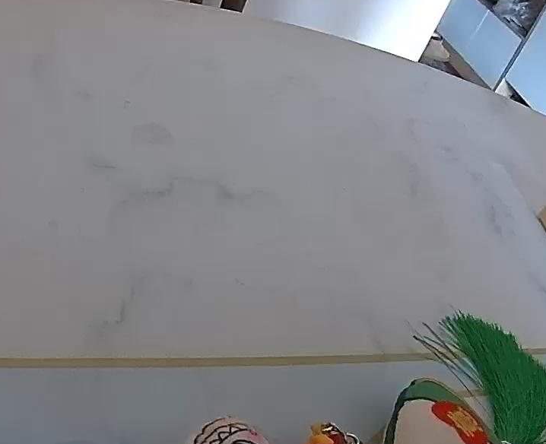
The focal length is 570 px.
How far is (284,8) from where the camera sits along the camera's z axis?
3.864 feet

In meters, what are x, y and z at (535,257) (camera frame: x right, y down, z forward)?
(0.176, 0.017, 0.350)

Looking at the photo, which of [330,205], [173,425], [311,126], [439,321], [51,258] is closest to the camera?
[173,425]

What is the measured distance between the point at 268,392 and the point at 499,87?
274.9 centimetres

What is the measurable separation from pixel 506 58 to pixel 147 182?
2.72 meters

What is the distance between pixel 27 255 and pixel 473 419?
176 mm

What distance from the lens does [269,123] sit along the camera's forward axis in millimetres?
329

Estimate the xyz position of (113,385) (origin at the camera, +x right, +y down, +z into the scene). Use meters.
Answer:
(-0.054, 0.055, 0.182)

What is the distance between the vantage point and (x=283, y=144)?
1.049 ft

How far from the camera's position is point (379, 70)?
1.471 feet

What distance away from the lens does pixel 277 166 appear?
303mm

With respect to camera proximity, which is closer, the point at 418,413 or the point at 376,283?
the point at 418,413

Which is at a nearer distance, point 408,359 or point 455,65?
point 408,359

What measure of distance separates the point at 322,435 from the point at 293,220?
12.3 cm

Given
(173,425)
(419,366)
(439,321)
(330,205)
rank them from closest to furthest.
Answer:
(173,425), (419,366), (439,321), (330,205)

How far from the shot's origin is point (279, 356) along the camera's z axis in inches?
8.55

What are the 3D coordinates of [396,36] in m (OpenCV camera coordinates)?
(0.306, -0.449, 1.307)

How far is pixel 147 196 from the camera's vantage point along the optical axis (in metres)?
0.25

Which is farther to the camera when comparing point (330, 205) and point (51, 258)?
point (330, 205)

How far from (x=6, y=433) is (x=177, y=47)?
27.3 cm

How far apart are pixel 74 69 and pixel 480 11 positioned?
2.86 meters

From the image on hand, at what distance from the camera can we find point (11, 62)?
0.29 meters

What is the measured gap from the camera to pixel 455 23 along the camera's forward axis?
2850 mm
